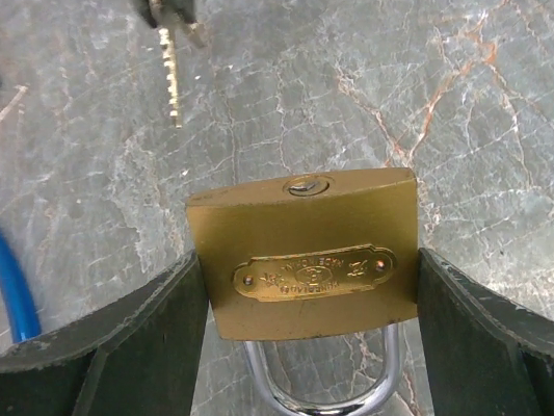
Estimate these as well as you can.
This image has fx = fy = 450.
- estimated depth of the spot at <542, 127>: 204 mm
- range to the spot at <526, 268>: 182 mm
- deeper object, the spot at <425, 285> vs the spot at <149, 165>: The spot at <149, 165>
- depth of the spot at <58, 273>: 277 mm
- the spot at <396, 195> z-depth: 124 mm
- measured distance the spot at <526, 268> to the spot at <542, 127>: 71 mm
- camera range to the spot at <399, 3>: 267 mm
